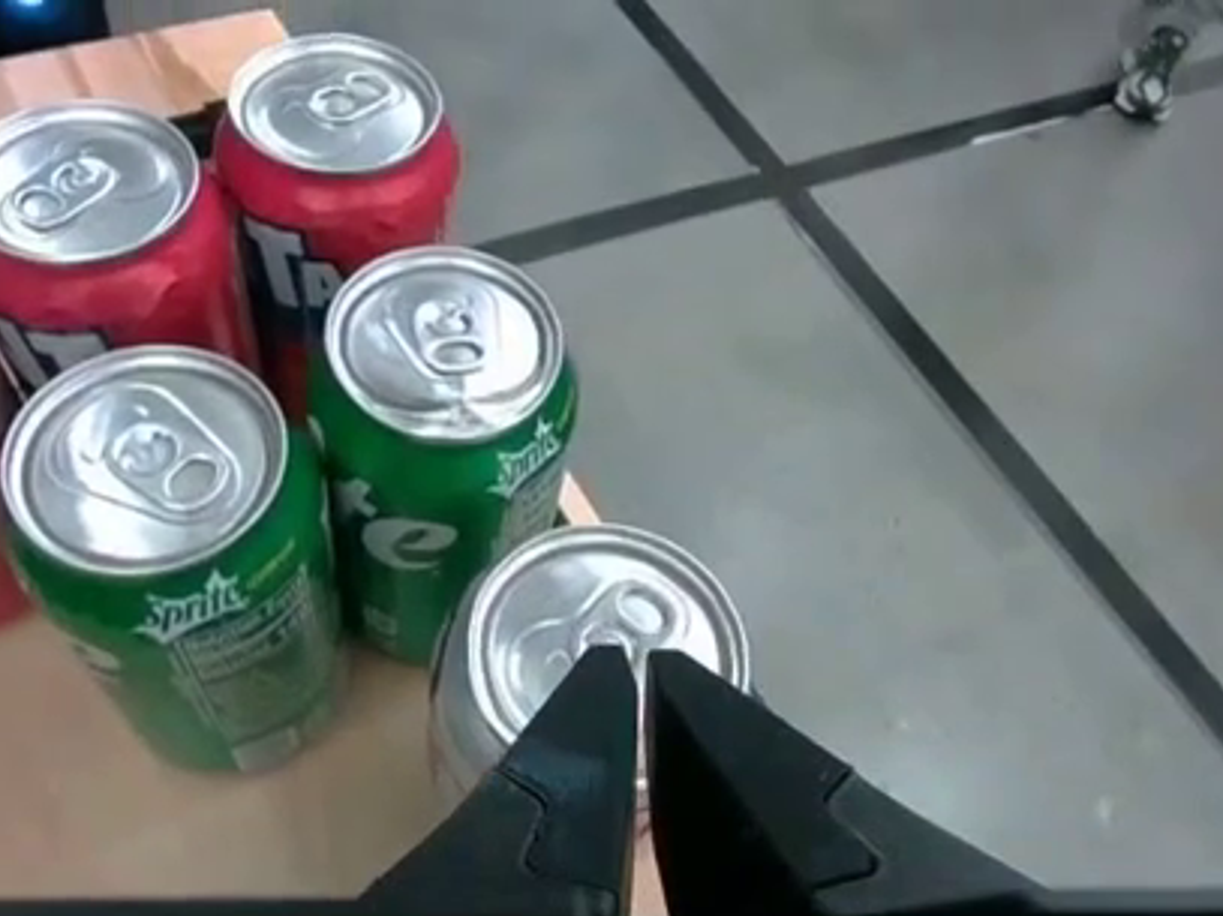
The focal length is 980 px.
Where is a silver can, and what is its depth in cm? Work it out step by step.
Location: (602, 587)
Edge pixels: (433, 694), (719, 583)
Size in pixels = √((719 − 433)² + (694 − 583)²) = 307 px
Physical size ≈ 6.0 cm
Distance = focal length × physical size ÷ size in pixels = 980 × 6.0 ÷ 307 = 19.2 cm
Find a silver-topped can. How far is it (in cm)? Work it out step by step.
Location: (160, 467)
Edge pixels: (26, 581), (327, 540)
Size in pixels = √((327 − 26)² + (581 − 540)²) = 304 px
Physical size ≈ 5.8 cm
Distance = focal length × physical size ÷ size in pixels = 980 × 5.8 ÷ 304 = 18.7 cm
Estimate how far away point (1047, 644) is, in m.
1.48
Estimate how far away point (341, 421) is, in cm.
21.1
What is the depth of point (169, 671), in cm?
20.5
